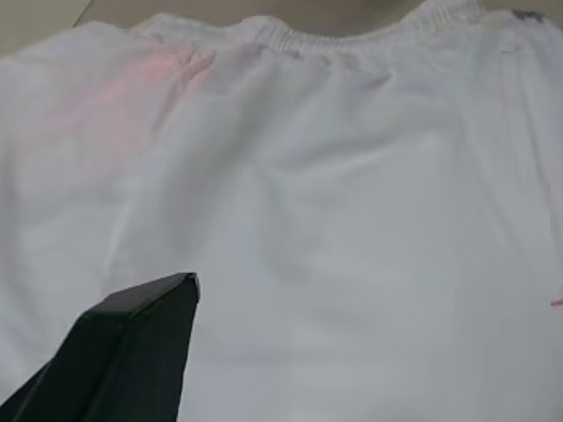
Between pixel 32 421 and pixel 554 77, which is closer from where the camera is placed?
pixel 32 421

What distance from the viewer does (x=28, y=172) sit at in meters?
0.366

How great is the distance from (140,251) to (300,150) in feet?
0.313

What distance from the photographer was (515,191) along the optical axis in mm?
268

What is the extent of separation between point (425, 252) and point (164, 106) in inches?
7.12

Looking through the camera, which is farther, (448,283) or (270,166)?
(270,166)

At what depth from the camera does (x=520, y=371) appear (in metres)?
0.220

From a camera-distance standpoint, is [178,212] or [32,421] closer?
[32,421]

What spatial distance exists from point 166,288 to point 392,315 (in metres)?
0.173

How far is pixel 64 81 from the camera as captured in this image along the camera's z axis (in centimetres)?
40.5

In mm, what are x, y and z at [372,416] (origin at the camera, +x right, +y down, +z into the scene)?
(34, 77, 231)

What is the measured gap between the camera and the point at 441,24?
13.09 inches

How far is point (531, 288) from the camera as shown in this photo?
23.8 centimetres

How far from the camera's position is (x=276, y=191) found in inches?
12.49

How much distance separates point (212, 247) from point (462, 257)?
118mm

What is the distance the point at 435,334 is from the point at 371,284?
3.7cm

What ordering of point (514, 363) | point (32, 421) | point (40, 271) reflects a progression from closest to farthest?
1. point (32, 421)
2. point (514, 363)
3. point (40, 271)

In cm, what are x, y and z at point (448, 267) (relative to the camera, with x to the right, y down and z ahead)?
(7.0, 2.3, 25.8)

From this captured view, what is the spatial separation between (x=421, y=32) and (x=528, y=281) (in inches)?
6.21

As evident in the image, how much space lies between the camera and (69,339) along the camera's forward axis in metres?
0.078

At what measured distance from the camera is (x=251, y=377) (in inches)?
10.09

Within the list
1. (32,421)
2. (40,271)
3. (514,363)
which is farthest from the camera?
(40,271)

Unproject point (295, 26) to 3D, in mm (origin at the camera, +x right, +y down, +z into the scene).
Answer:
(10, -116, 409)
